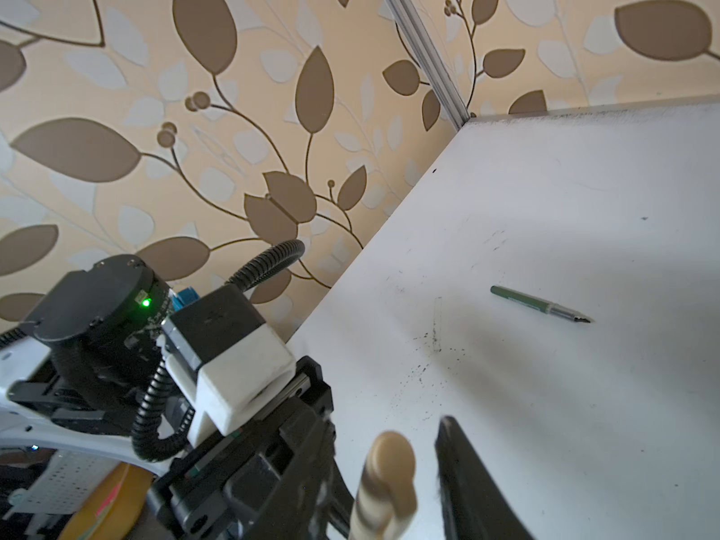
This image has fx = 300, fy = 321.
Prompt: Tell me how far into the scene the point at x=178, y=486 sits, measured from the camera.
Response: 155 mm

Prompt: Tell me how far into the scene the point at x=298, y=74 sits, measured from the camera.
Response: 614 mm

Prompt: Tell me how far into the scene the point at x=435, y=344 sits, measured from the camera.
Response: 423 mm

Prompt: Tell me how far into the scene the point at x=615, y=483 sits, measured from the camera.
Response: 230 mm

